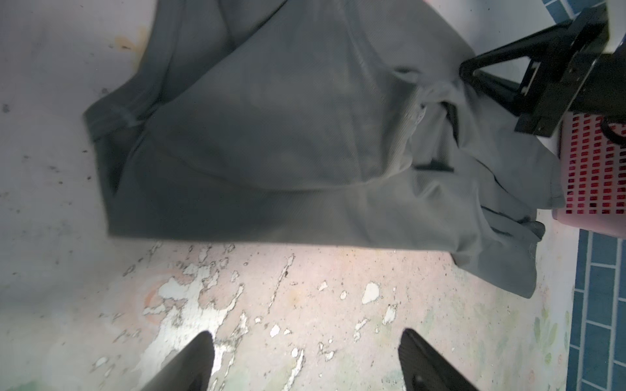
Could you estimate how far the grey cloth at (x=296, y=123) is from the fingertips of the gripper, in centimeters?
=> 12.7 cm
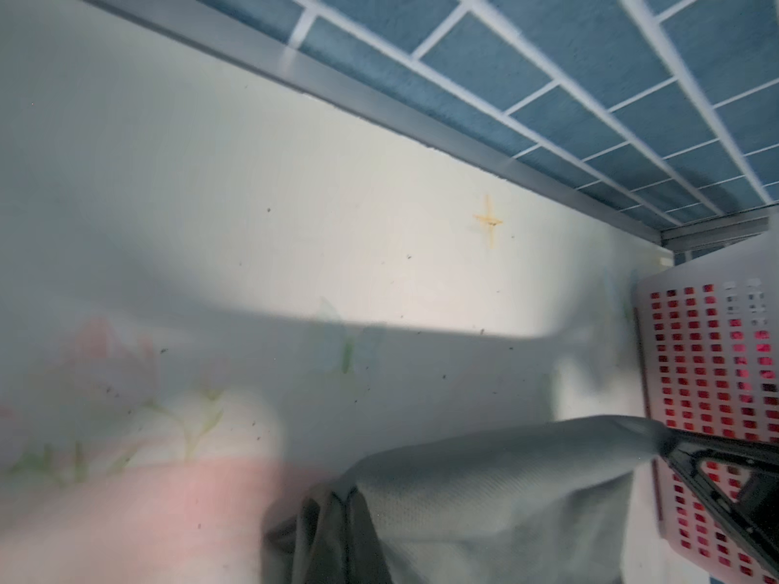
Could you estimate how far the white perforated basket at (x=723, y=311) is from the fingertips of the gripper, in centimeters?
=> 42.6 cm
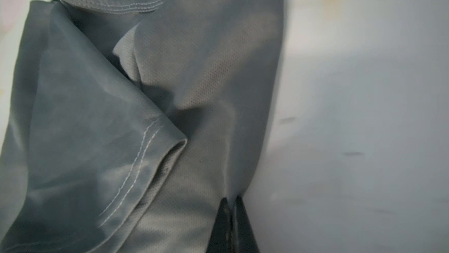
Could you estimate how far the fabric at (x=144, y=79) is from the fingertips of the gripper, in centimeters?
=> 8.8 cm
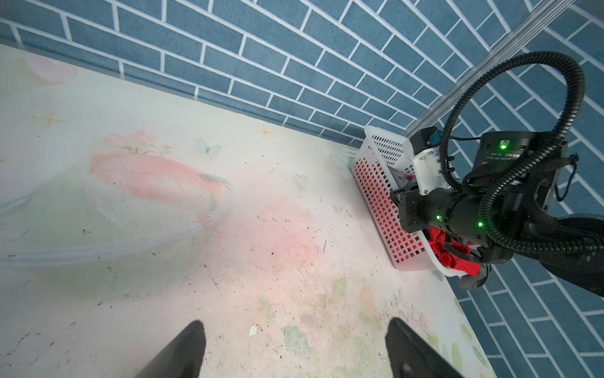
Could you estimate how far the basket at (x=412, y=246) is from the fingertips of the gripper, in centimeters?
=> 41.6 cm
